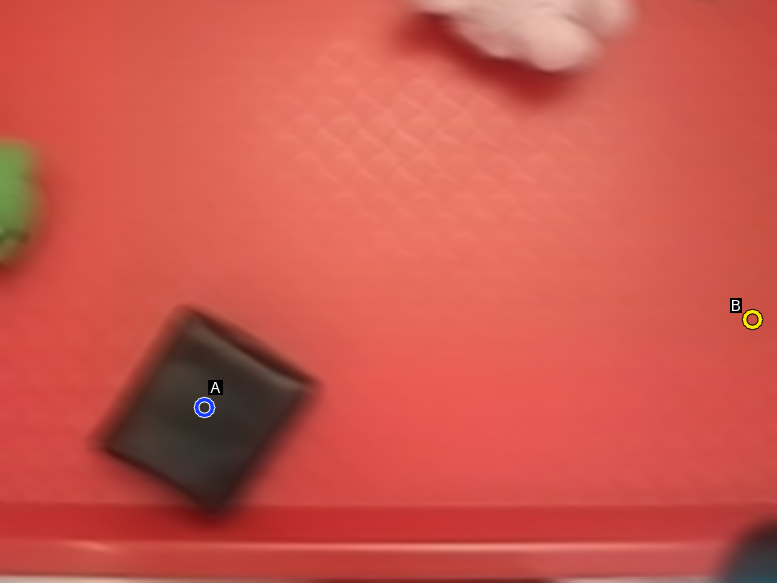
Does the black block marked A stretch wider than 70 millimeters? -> No
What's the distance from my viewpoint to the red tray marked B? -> 297 millimeters
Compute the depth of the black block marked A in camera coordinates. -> 266 millimeters
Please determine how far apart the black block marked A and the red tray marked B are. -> 168 millimeters
